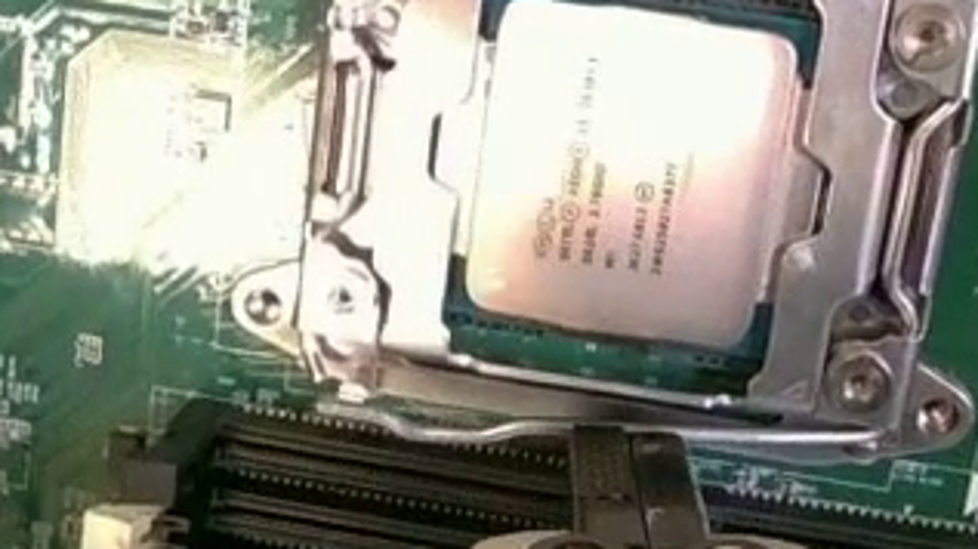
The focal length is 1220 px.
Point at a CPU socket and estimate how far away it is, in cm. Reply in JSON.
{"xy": [630, 140], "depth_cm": 15.5}
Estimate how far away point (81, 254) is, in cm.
17.3
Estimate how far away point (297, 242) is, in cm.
17.0
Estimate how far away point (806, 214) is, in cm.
15.7
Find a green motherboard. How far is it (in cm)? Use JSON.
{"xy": [4, 134], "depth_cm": 17.1}
